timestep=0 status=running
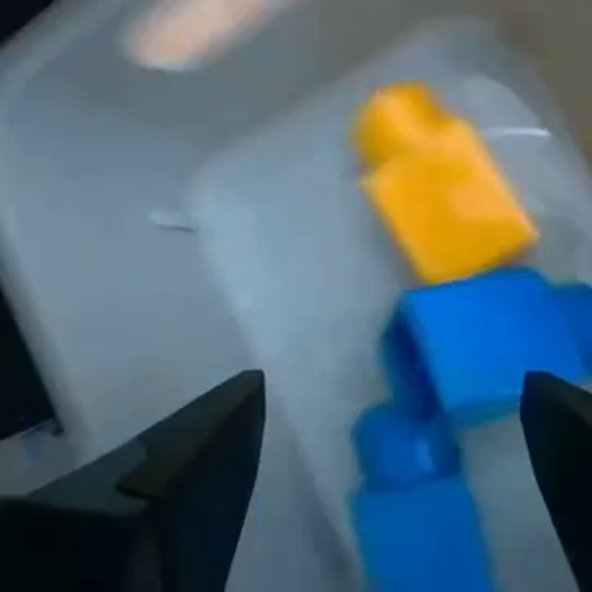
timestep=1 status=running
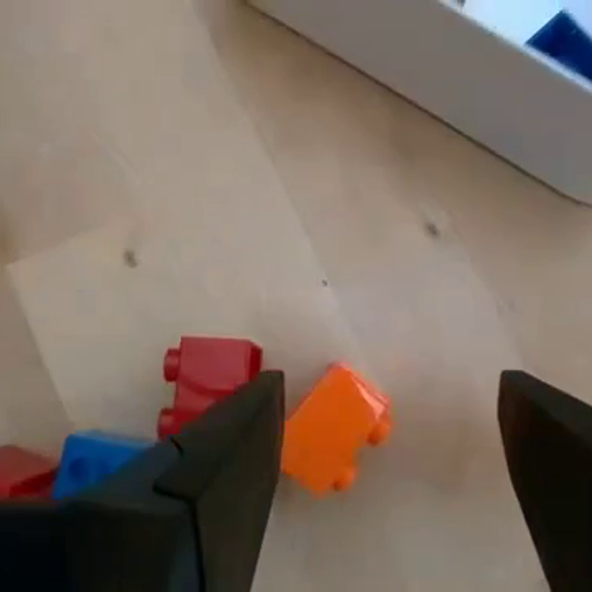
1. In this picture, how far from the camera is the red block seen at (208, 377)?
0.143 m.
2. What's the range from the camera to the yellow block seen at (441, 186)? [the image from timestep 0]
0.137 m.
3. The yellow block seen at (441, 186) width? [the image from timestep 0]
0.032 m.
